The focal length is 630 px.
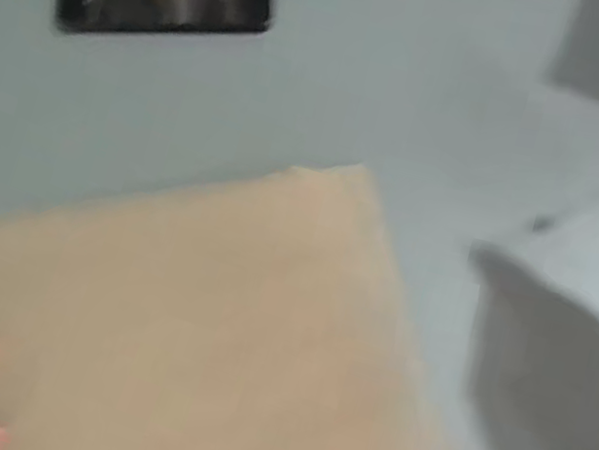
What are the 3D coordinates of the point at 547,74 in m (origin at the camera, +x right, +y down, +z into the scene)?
(0.178, -0.110, 0.467)

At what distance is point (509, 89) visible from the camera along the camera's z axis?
1.513ft

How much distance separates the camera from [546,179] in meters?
0.45

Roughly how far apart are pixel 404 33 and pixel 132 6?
0.21 metres

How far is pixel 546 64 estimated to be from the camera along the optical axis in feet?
1.54

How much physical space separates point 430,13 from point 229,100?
0.16 metres

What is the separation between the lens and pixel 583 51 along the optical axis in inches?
18.94

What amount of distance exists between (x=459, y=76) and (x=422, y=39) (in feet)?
0.13

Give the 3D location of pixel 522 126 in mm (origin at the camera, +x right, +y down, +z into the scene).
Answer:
(155, -70, 455)

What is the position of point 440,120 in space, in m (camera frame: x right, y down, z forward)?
(0.101, -0.077, 0.465)

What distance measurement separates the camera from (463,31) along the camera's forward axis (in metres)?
0.47

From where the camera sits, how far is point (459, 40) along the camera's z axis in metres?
0.47

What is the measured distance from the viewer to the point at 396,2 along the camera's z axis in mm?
475

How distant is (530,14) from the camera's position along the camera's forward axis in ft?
1.57

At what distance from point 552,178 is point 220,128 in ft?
0.77

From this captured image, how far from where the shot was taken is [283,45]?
47.4 cm

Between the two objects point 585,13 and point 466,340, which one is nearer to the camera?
point 466,340

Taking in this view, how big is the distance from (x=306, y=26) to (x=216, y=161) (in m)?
0.12

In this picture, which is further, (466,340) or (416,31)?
(416,31)

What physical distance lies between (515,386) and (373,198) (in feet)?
0.47
